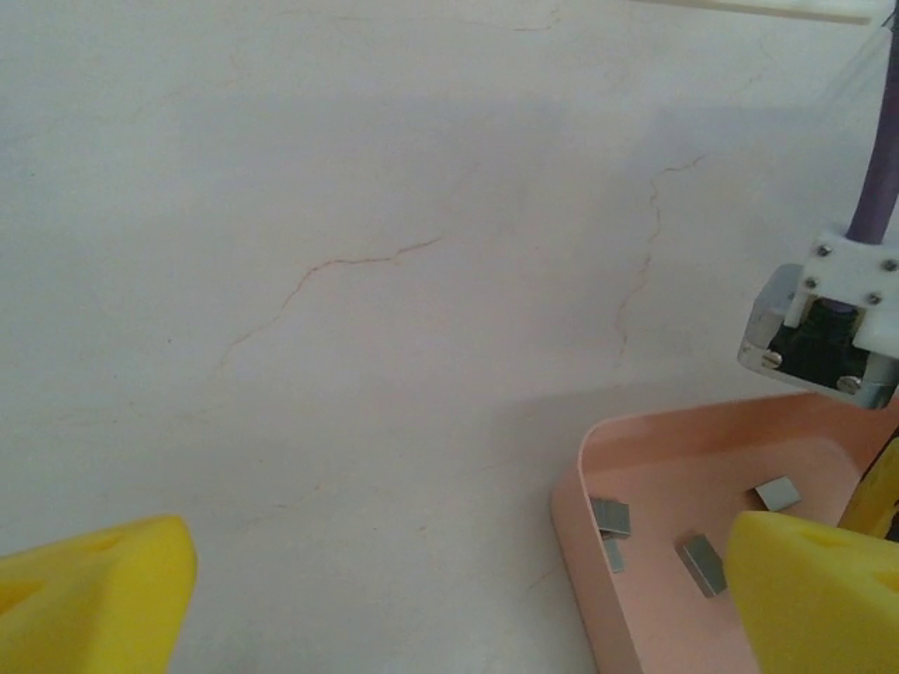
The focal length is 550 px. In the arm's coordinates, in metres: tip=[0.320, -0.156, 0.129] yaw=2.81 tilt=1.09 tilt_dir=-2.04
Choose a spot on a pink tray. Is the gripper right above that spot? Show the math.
Pink tray: at (684, 469)
Where the gripper would land: (374, 636)
Gap right in the image ≈ 0.132 m
Gap up in the image ≈ 0.069 m
Image right, in the arm's axes = (cos(yaw), sin(yaw)) = (cos(2.81), sin(2.81)) = (-0.946, 0.326)
Image up, in the arm's axes = (-sin(yaw), cos(yaw)) = (-0.326, -0.946)
Move = gap right × image right + gap up × image up = 0.132 × (-0.946, 0.326) + 0.069 × (-0.326, -0.946) = (-0.147, -0.022) m
Goal = tip + move = (0.320, -0.156) + (-0.147, -0.022) = (0.173, -0.178) m
Distance to move = √((-0.147)² + (-0.022)²) = 0.149 m
Lined up (within 0.02 m)? 0.149 ≥ 0.02, so no
